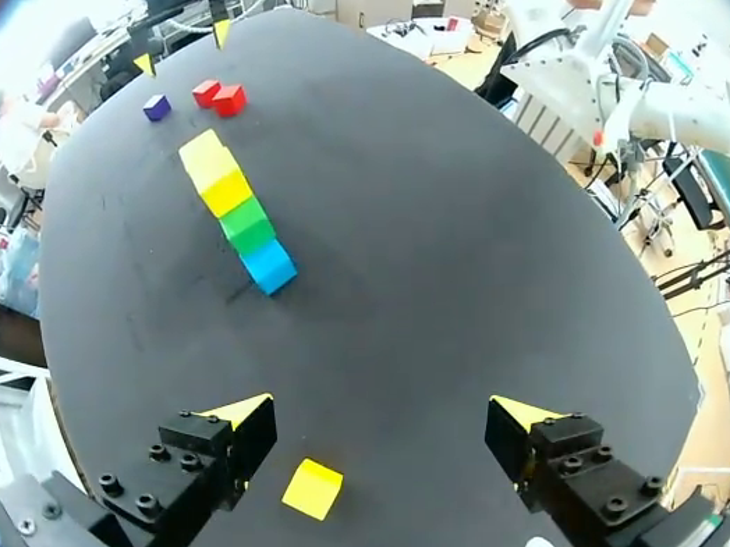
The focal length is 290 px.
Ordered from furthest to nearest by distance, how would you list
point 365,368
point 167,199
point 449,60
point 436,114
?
1. point 449,60
2. point 436,114
3. point 167,199
4. point 365,368

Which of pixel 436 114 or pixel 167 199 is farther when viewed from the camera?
pixel 436 114

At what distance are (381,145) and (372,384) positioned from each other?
0.235 metres

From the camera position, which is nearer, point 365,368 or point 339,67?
point 365,368

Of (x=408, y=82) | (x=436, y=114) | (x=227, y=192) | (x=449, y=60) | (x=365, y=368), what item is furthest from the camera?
(x=449, y=60)

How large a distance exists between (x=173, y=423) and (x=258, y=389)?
0.489 feet

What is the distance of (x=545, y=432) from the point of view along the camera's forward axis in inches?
2.42

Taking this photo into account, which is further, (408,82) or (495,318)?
(408,82)

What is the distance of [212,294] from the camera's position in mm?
230

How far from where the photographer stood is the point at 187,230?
0.253m

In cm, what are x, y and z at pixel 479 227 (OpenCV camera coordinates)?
(10.6, -4.4, 25.6)

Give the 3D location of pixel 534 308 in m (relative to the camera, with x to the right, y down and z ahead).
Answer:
(0.150, 0.029, 0.228)

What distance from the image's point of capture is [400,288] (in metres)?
0.233

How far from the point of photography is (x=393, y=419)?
196mm

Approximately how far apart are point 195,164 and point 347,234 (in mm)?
138

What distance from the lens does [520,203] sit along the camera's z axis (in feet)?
0.883

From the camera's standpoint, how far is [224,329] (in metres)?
0.219

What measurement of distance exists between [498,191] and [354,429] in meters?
0.260

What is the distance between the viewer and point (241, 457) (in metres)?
0.074

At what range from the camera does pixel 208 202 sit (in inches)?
6.66

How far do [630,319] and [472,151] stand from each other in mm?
264

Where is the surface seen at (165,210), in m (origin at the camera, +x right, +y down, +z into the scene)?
(-0.219, -0.072, 0.263)

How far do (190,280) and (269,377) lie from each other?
11.7 centimetres
